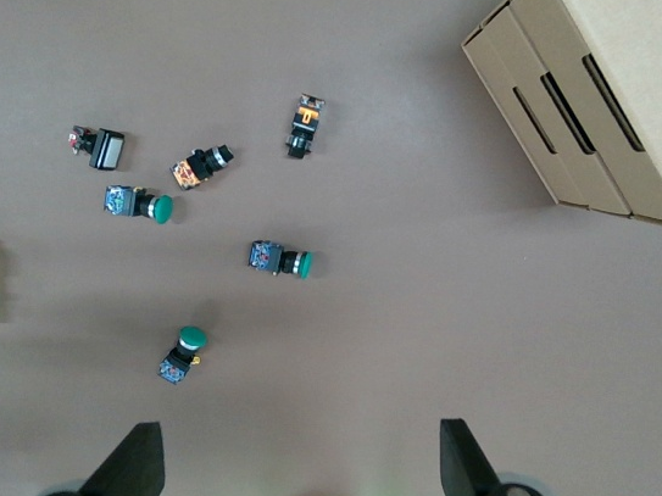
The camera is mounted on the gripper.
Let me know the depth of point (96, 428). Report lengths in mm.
697 mm.
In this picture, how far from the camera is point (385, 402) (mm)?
676 mm.
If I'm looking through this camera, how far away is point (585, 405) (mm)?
669 mm.
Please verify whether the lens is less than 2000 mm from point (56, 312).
Yes.
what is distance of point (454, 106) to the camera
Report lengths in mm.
598 mm.
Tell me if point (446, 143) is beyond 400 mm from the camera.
Yes.
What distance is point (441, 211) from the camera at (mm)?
624 mm.
